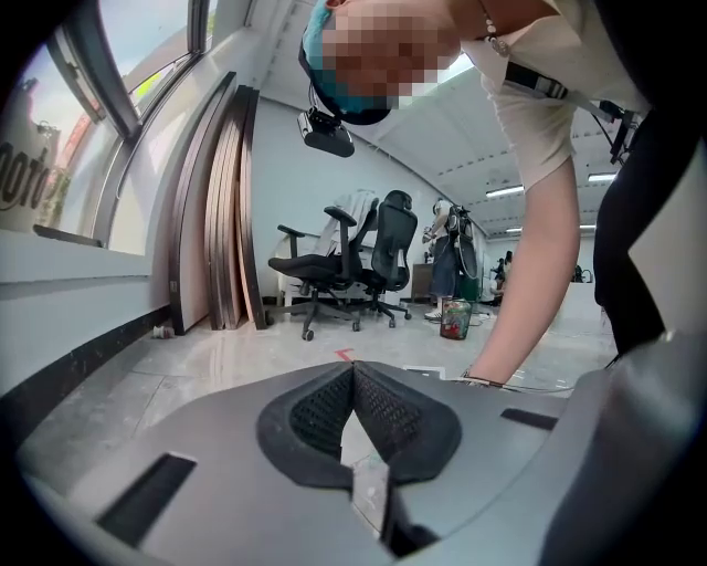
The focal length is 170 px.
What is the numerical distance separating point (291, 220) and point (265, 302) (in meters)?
1.020

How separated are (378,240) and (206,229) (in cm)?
121.0

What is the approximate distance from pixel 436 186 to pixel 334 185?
268.8 cm

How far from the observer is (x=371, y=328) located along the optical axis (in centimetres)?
122.6

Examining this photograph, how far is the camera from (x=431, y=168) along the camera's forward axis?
300.7cm

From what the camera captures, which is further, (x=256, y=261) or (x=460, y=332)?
(x=256, y=261)

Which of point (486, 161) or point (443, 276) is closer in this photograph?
point (443, 276)

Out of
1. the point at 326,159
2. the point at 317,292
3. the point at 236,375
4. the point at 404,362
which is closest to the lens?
the point at 236,375

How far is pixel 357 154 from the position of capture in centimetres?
234.8

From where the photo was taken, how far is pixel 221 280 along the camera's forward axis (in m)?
0.799

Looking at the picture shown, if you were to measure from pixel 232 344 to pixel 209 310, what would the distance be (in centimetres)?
28.6

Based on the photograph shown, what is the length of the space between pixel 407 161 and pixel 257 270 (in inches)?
130.79

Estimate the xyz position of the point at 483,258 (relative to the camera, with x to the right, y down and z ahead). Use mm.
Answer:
(4163, -833, 4524)

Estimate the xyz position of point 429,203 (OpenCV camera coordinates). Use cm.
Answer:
(176.9, -187.1, 347.6)

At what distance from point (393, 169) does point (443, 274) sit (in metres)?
2.444

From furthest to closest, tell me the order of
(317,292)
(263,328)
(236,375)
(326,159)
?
(326,159) > (317,292) > (263,328) > (236,375)

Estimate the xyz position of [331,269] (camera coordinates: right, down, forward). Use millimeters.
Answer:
(-128, -90, 992)

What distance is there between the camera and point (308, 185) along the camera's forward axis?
77.85 inches

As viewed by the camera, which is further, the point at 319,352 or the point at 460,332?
the point at 460,332

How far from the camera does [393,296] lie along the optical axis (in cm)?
248.2

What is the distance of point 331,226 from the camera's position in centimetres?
146.8

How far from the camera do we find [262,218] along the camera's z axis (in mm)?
1696

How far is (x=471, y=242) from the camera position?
1530 mm
